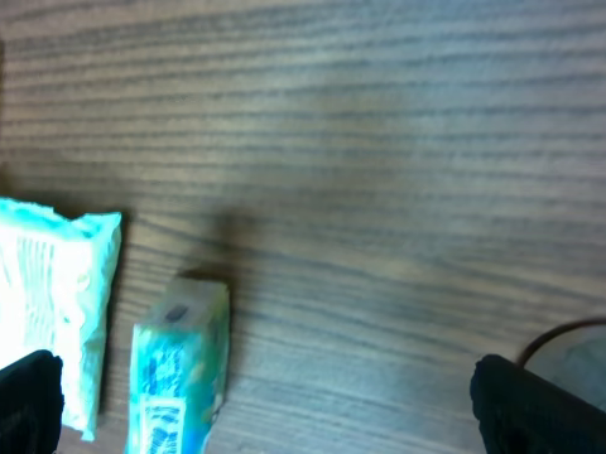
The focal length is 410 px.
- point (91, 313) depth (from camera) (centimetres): 17.7
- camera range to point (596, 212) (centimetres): 16.0
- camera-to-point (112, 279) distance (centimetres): 19.6
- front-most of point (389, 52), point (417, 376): point (389, 52)
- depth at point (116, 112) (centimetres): 17.7
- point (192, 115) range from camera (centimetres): 17.2
